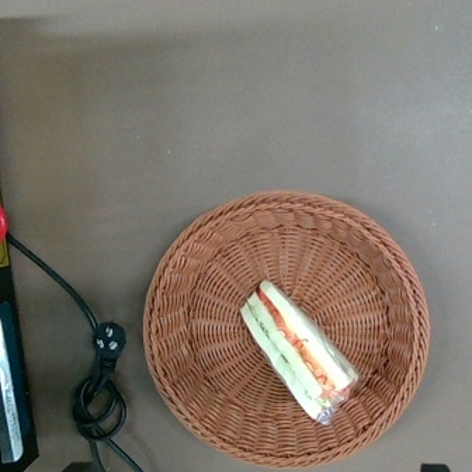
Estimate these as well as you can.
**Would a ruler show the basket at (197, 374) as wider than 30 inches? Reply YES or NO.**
NO

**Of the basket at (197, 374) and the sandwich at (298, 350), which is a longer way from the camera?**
The basket is the farther one.

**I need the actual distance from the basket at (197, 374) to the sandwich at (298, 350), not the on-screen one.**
They're about 5.7 inches apart.

